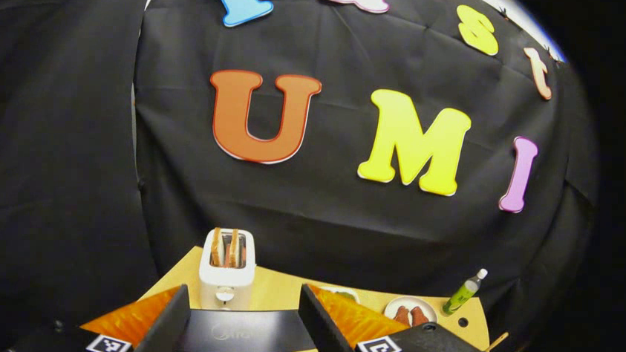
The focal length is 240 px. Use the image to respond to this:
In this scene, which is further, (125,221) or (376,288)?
(376,288)

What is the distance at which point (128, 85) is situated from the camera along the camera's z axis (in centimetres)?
49.8

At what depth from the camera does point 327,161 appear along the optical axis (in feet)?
2.12

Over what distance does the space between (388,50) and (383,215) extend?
0.53 metres

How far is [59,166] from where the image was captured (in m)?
0.35

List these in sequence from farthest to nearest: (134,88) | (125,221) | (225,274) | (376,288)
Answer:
(376,288) > (125,221) > (134,88) > (225,274)

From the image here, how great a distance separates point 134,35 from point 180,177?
0.56m

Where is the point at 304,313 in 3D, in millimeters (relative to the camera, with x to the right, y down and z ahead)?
(0, 102, 133)

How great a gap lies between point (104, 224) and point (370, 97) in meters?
0.91

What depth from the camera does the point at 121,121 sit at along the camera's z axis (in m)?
0.52

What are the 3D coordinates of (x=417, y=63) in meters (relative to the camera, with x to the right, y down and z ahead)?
(0.319, -0.356, 0.558)

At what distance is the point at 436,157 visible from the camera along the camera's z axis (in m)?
0.63

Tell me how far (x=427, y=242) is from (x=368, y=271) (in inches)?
8.86

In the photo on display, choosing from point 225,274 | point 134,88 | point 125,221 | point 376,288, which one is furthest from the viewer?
point 376,288

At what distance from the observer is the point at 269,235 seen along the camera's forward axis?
69.5 centimetres

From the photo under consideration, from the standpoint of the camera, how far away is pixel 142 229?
0.67m

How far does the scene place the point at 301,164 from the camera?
2.125ft

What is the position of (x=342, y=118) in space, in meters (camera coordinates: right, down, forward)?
(0.085, -0.173, 0.617)

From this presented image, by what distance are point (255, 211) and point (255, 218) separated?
27mm

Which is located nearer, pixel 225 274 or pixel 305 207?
pixel 225 274

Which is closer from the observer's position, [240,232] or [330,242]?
[240,232]

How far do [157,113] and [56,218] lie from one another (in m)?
0.49

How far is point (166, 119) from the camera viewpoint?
59.5 cm
